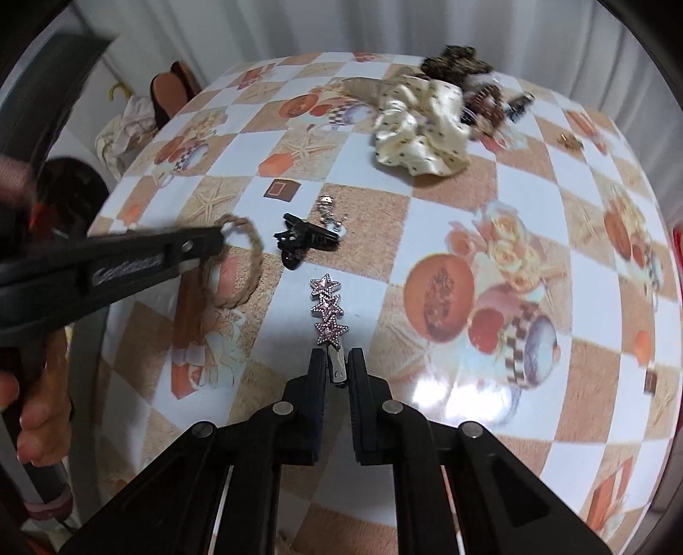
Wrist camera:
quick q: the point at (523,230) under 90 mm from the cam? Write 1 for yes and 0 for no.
0
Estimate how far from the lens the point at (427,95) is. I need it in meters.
Depth: 0.137 m.
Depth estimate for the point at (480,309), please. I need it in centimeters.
Around 13.3 cm.
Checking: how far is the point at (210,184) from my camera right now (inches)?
It's 8.2 in away.
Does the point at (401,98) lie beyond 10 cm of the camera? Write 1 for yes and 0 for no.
1
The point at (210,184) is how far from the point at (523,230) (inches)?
That's roughly 10.3 in.
